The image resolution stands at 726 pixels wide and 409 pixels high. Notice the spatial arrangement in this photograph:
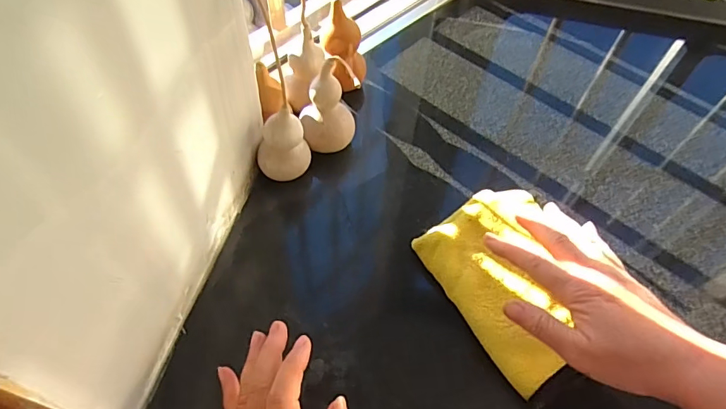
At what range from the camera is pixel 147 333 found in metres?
0.34

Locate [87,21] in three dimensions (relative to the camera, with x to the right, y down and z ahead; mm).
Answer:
(-125, -83, 209)

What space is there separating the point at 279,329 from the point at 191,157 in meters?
0.14

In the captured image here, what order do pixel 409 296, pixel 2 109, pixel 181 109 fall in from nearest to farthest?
pixel 2 109, pixel 181 109, pixel 409 296

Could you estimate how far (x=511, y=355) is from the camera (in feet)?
1.22

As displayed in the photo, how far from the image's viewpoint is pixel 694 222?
1.567ft

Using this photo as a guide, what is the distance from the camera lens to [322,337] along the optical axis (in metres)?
0.39

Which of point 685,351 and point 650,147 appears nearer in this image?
point 685,351

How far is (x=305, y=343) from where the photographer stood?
1.043 ft

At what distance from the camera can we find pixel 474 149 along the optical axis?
20.50 inches

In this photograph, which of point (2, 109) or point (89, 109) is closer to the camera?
point (2, 109)

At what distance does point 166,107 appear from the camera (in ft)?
0.96

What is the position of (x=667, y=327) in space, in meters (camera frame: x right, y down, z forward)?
(0.203, 0.082, 0.307)

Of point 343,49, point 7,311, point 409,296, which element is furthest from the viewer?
point 343,49

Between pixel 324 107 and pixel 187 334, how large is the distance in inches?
9.78

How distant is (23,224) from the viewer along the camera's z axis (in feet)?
0.67

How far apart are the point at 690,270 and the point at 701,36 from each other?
47.2 cm

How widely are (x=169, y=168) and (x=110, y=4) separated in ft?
0.39

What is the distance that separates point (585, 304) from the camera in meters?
0.33

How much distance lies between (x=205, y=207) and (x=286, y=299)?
10.7cm

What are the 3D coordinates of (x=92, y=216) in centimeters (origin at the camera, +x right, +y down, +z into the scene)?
(-14.8, 0.7, 25.1)

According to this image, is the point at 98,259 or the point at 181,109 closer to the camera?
the point at 98,259

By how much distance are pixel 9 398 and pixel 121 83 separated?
0.508 ft
